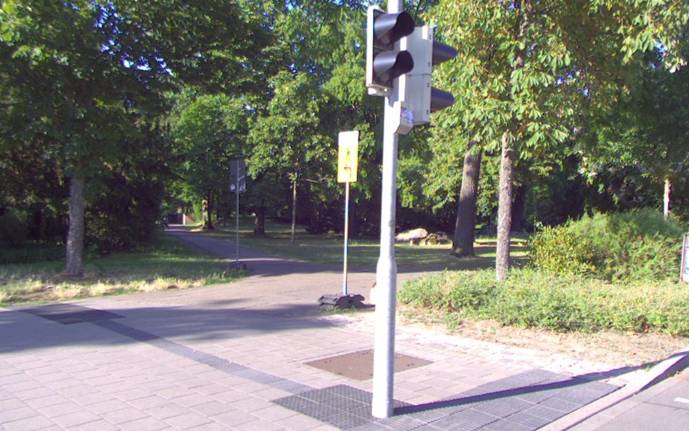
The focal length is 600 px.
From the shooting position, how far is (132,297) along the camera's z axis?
10679 mm

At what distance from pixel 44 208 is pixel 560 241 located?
15.1 m

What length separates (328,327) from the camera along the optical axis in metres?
8.30

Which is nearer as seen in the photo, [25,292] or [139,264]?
[25,292]

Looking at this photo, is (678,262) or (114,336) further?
(678,262)

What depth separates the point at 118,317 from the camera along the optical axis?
850 cm

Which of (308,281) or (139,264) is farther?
(139,264)

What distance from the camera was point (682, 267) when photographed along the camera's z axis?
12.3 meters

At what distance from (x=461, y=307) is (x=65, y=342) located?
18.4 feet

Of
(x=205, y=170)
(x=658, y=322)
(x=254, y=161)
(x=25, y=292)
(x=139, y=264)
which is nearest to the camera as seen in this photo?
(x=658, y=322)

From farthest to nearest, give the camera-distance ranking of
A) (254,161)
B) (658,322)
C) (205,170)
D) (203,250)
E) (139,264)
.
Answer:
(205,170), (254,161), (203,250), (139,264), (658,322)

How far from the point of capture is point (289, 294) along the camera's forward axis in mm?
11265

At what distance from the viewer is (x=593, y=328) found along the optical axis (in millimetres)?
7916

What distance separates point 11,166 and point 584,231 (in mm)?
16408

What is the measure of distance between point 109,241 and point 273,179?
63.5 ft

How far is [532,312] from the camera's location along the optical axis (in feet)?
26.5

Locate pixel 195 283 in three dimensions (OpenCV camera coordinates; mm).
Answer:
(-3381, 1489, 13593)

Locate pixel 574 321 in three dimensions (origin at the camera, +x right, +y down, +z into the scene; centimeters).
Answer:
(303, 135, 795)

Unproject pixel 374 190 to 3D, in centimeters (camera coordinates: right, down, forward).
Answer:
(231, -182, 4715)

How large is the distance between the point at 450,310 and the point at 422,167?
26.4 metres

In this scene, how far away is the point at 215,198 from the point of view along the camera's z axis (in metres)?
66.5

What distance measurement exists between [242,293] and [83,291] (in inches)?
129

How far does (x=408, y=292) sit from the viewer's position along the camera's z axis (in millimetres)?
10044
